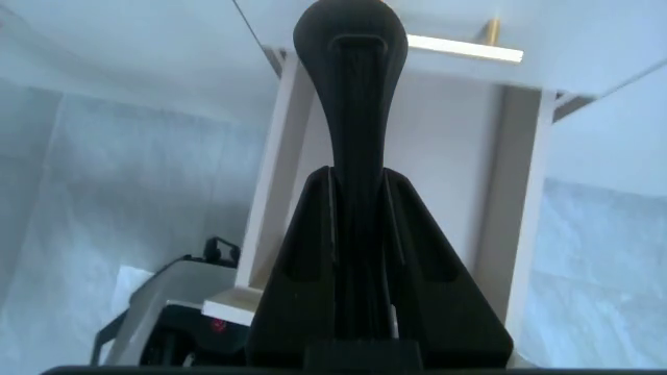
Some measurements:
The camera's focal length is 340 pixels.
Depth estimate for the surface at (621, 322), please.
Looks like 0.883 meters.
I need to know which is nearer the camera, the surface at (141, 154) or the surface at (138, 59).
I'd say the surface at (138, 59).
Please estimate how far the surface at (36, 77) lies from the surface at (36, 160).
Roughly 0.319 meters in a straight line.
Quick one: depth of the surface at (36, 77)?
The depth is 0.821 meters.
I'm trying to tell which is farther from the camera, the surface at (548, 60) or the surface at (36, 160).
It would be the surface at (36, 160).
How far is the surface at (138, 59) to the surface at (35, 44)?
They're about 0.183 meters apart.
